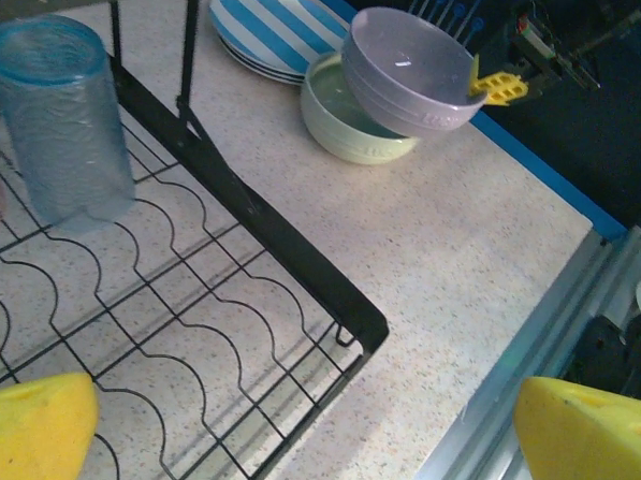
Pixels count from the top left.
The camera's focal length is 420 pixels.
Measured along the approach axis, the fingertips are short of the blue-grey tumbler at pixel (56, 117) by 20 centimetres.
The pale green bowl at pixel (351, 139) lies roughly 39 centimetres from the fingertips.
In the gripper's frame, the blue-grey tumbler at pixel (56, 117) sits relative to its pointing line, up or down, at 3 centimetres up.
Measured left/right from the fingertips, the blue-grey tumbler at pixel (56, 117) sits 16 centimetres to the left.
